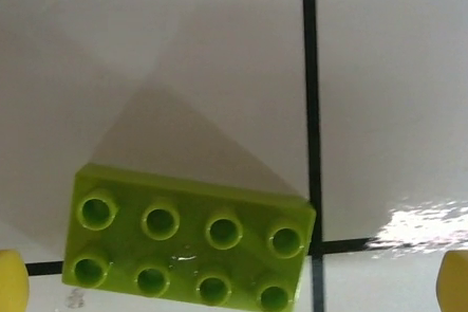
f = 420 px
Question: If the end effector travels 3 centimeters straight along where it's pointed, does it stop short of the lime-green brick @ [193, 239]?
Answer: nope

